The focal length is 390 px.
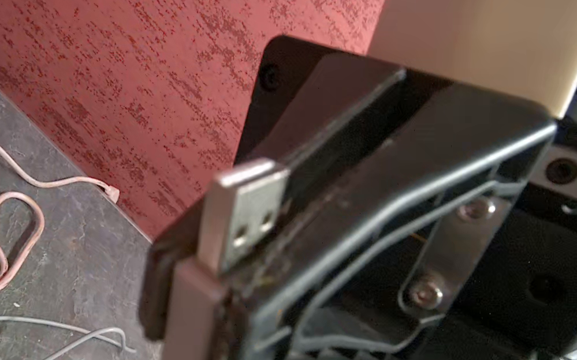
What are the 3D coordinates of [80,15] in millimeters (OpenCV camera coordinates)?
(-316, -236, 563)

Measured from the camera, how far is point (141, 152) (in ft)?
2.110

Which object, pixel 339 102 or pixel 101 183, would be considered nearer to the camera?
pixel 339 102

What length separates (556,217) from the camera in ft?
0.359

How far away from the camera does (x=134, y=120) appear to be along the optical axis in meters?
0.624

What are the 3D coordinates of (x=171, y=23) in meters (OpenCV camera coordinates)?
(-0.180, -0.220, 0.590)

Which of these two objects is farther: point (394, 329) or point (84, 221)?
point (84, 221)

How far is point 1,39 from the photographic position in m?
0.553

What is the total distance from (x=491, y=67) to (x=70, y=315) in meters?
0.414

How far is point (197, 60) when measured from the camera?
61.2cm

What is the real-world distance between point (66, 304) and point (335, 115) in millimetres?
409

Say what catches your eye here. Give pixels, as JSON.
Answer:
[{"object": "plug", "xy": [242, 207]}]

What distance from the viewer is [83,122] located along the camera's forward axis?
0.613 m

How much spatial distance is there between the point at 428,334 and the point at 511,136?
0.049 metres

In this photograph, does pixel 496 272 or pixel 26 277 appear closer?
pixel 496 272

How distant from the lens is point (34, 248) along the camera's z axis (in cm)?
38.4

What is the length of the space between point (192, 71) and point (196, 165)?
5.72 inches

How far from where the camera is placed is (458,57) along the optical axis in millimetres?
119
